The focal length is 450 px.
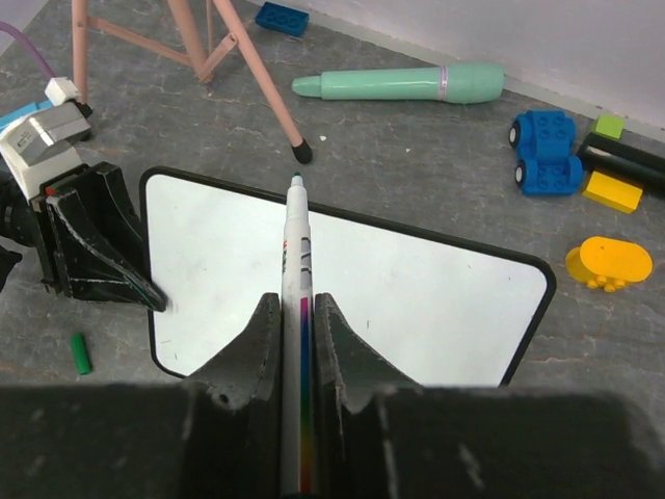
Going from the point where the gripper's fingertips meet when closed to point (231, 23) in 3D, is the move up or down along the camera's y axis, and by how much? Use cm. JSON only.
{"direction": "up", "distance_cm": 21.9}

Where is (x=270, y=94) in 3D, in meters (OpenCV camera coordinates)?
(-0.063, -0.156, 0.448)

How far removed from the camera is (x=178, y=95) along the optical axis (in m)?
0.553

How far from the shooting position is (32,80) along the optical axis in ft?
1.874

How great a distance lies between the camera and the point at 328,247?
0.316 m

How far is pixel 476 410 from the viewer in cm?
3.4

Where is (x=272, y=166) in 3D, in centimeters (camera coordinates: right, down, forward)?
(-6.9, -9.5, 51.4)

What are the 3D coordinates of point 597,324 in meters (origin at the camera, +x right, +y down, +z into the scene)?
(0.255, 0.073, 0.445)

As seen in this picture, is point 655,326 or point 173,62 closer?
point 655,326

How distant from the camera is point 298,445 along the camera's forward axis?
9.4 cm

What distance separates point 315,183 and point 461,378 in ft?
0.873

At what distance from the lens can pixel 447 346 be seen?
1.081 ft

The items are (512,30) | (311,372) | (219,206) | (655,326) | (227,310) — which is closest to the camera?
(311,372)

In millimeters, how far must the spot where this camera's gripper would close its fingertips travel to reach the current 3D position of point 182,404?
112

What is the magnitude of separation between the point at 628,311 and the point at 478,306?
0.232 meters

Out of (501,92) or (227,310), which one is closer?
(227,310)

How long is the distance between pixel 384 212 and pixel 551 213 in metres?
0.173

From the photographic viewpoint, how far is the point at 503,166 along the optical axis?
1.653 ft

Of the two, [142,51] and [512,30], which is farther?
[142,51]

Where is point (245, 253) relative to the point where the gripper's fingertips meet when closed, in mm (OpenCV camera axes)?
(-56, -15, 189)

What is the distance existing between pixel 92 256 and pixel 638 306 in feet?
1.644

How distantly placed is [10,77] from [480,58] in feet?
1.997

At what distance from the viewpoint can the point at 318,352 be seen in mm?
98

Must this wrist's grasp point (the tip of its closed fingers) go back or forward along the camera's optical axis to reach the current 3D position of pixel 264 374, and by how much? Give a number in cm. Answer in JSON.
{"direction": "back", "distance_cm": 6.7}

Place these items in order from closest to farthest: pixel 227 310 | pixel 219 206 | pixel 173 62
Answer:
1. pixel 219 206
2. pixel 227 310
3. pixel 173 62

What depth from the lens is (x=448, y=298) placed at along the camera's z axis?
1.033ft

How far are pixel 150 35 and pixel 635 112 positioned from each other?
597 millimetres
